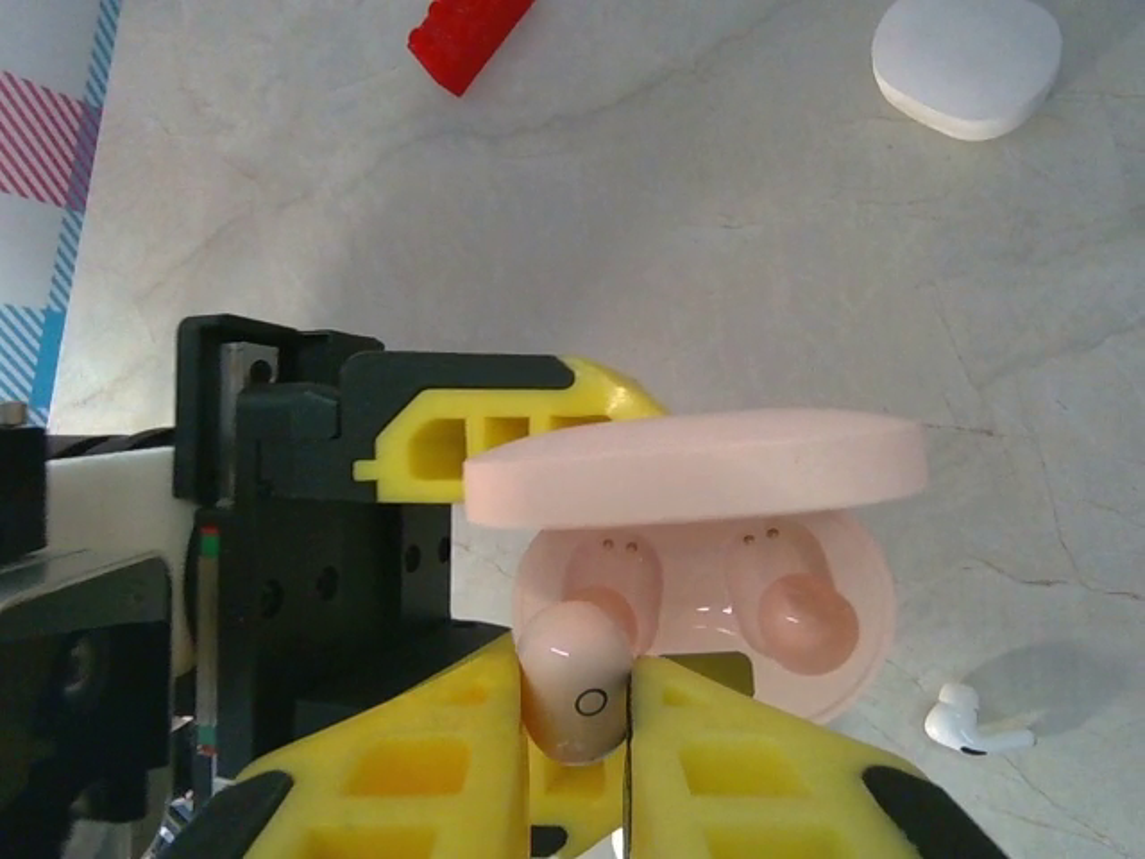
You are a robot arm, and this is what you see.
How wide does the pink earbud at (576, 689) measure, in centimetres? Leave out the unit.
1.3
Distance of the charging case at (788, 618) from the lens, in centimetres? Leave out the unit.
10.3
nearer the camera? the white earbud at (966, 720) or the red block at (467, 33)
white earbud
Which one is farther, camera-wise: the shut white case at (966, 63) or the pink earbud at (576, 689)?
shut white case
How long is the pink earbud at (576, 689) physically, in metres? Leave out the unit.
0.020
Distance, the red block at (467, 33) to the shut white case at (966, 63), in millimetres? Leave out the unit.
223
